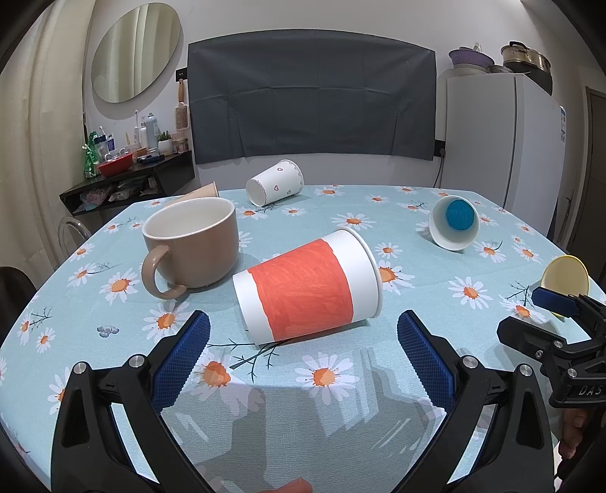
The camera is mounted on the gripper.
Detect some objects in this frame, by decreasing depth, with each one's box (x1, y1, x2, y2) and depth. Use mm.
1. red bowl: [98, 153, 133, 177]; 659 mm
2. beige paper cup: [246, 160, 304, 207]; 405 mm
3. beige paper cup: [164, 182, 219, 207]; 303 mm
4. brown ceramic mug: [141, 197, 239, 299]; 176 mm
5. red and white paper cup: [233, 227, 382, 344]; 143 mm

